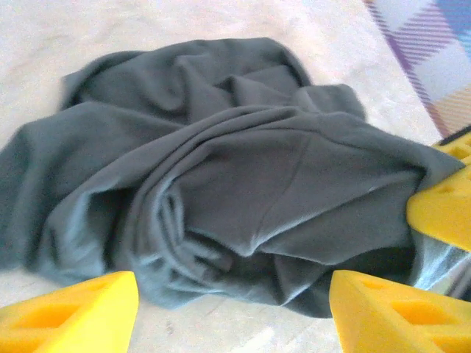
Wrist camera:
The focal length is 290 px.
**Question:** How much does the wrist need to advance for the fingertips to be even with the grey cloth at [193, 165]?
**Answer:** 0.079 meters

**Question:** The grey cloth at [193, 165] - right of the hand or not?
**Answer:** nope

